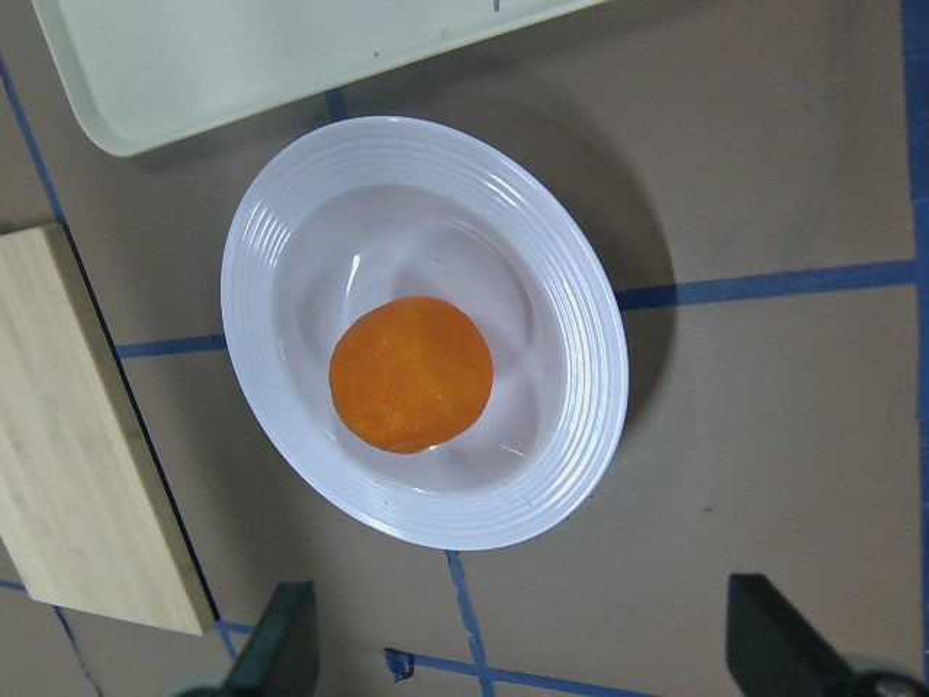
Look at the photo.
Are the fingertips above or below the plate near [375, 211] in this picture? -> below
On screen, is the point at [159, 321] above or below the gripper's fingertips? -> above
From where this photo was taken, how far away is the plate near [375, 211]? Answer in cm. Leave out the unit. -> 32.3
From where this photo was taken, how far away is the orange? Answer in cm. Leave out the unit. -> 28.8
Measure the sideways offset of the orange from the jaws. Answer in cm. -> 3.6 to the left
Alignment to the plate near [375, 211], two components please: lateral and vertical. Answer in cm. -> 5.7 to the left / 10.5 up
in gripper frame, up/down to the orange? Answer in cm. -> 3.4 up
